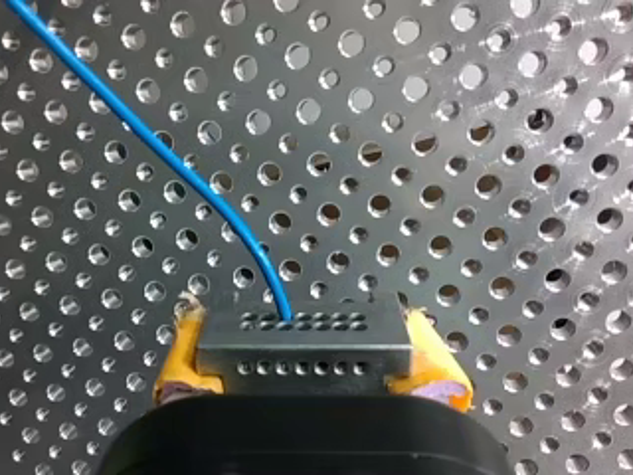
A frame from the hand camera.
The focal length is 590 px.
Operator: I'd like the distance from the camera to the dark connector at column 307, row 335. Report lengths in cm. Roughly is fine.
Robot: About 12 centimeters.
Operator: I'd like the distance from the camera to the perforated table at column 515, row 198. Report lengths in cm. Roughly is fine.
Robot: About 22 centimeters.
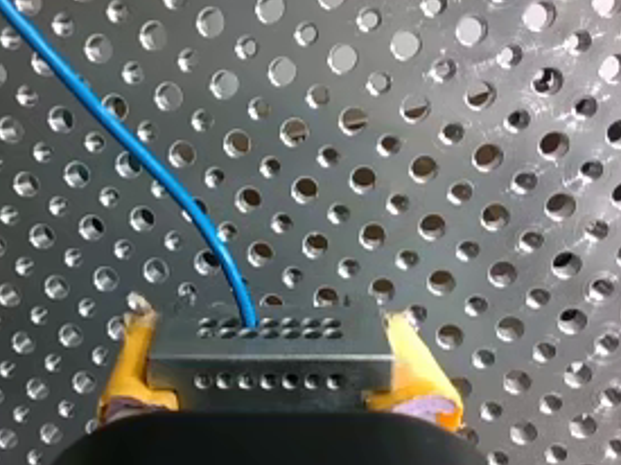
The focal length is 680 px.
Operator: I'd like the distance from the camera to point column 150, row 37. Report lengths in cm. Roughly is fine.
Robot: About 23 centimeters.
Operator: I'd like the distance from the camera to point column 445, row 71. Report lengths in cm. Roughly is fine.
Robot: About 22 centimeters.
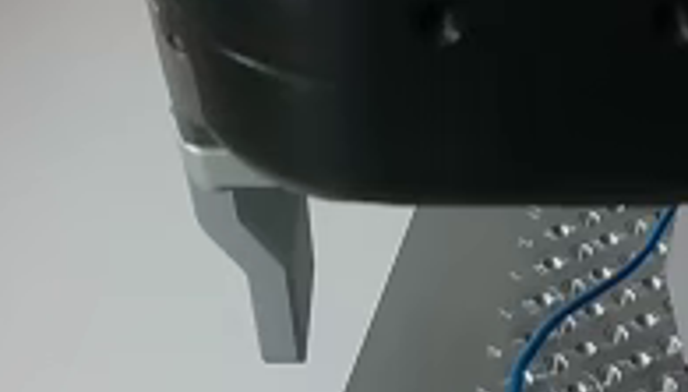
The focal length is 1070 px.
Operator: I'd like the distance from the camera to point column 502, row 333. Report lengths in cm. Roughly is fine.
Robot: About 40 centimeters.
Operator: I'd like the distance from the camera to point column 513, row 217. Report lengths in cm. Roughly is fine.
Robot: About 45 centimeters.
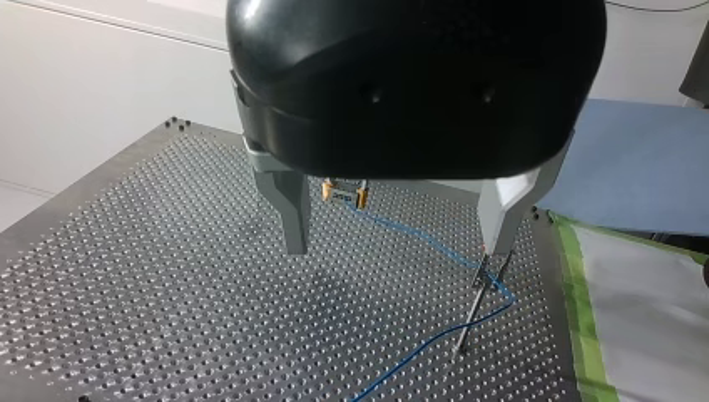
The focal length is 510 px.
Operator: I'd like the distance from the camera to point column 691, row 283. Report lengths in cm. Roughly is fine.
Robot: About 92 centimeters.
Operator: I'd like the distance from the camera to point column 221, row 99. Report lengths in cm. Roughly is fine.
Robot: About 154 centimeters.
